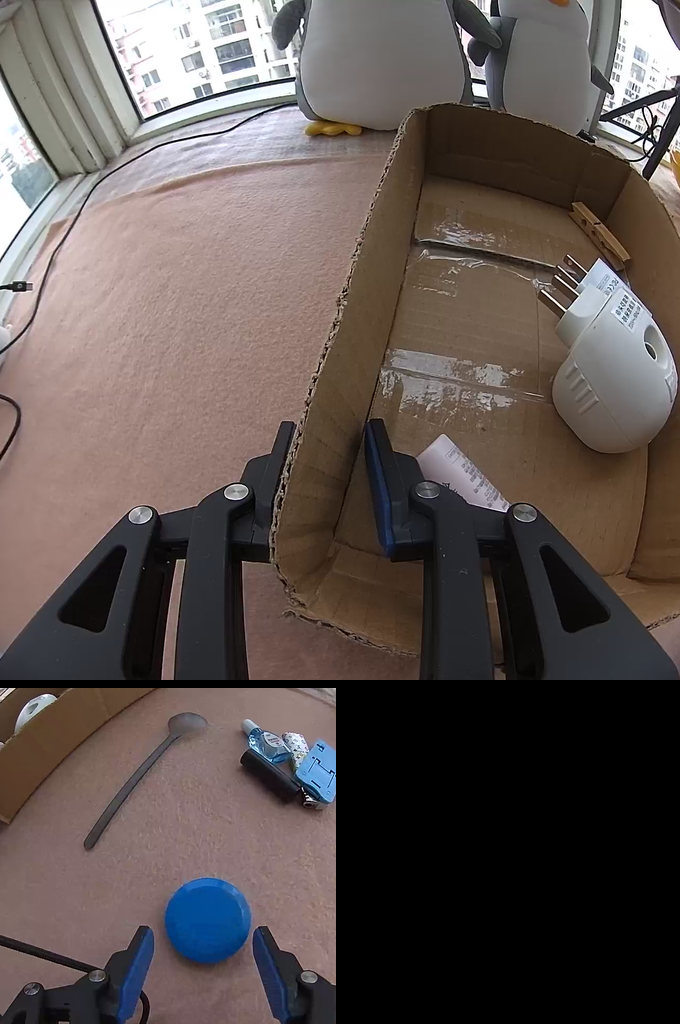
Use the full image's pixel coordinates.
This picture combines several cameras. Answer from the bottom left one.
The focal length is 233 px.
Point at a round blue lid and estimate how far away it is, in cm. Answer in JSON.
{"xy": [207, 920], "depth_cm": 13.0}
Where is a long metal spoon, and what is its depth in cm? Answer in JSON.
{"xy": [145, 772], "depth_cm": 17.5}
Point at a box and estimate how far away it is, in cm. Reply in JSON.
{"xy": [70, 723], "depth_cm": 15.7}
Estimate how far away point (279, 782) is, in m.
0.16
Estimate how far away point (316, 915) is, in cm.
14.4
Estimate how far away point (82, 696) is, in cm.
14.5
